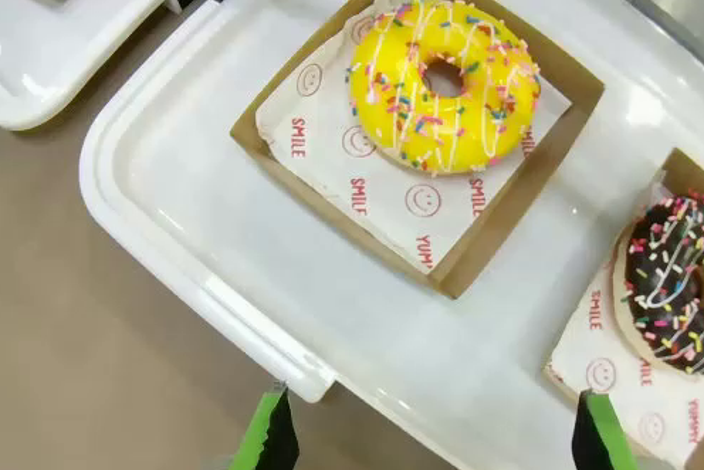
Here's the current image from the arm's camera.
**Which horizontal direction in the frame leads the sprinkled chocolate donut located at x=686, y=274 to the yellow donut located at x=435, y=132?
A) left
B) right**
A) left

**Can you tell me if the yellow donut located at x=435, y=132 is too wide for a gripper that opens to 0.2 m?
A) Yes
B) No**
B) No

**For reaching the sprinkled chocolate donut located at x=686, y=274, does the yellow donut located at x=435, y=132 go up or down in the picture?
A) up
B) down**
B) down

